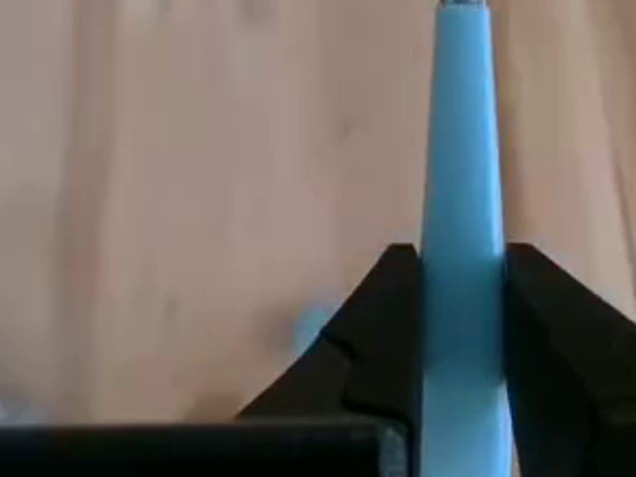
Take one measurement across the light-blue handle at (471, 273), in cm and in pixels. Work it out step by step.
Real size: about 1.0 cm
Endpoints: (426, 273), (501, 273)
Size in pixels = 501 - 426 = 75 px
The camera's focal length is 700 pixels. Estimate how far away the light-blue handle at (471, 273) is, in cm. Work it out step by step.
Depth = focal length * real size / size in pixels = 700 * 1.0 / 75 = 9.3 cm
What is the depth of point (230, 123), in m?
0.173
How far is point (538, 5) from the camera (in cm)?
20.2
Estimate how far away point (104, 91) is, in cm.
16.8
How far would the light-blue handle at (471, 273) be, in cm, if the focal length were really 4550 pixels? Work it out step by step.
Depth = focal length * real size / size in pixels = 4550 * 1.0 / 75 = 60.7 cm
